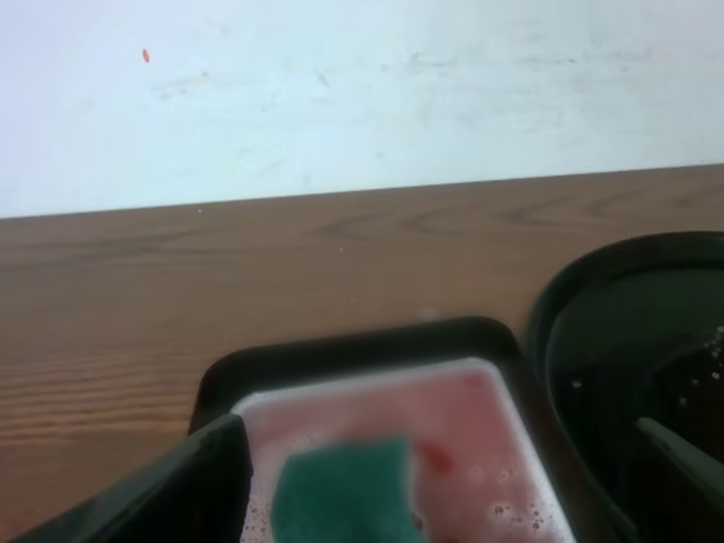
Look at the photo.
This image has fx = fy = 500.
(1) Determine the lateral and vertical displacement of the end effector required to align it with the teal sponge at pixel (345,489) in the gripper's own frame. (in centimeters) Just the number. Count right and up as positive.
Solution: [-4.3, -12.6]
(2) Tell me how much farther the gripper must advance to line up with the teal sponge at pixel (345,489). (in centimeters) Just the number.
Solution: 9.4
